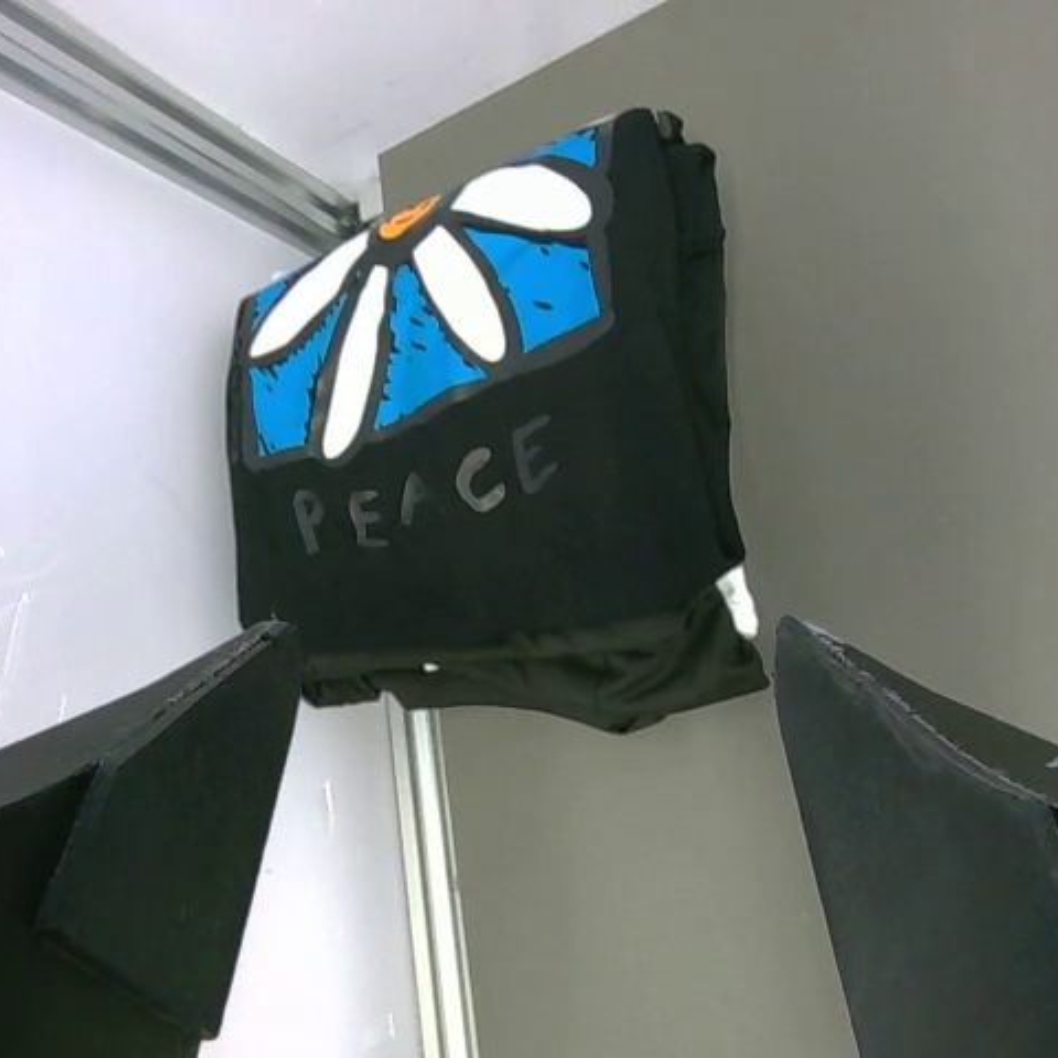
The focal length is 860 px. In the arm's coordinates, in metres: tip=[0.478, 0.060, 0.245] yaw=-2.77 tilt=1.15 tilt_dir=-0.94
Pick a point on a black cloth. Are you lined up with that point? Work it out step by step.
Black cloth: pixel (532, 497)
Going straight down, the gripper lands at: (819, 682)
Gap right in the image: about -0.089 m
Gap up in the image: about 0.070 m
Image right, in the arm's axes = (cos(yaw), sin(yaw)) = (cos(-2.77), sin(-2.77)) = (-0.932, -0.363)
Image up, in the arm's axes = (-sin(yaw), cos(yaw)) = (0.363, -0.932)
Move = gap right * image right + gap up * image up = -0.089 * (-0.932, -0.363) + 0.070 * (0.363, -0.932) = (0.108, -0.033) m
New position = tip + move = (0.478, 0.060) + (0.108, -0.033) = (0.586, 0.027) m
Distance to move = sqrt(0.108^2 + (-0.033)^2) = 0.113 m
Lined up (within 0.02 m)? 0.113 >= 0.02, so no
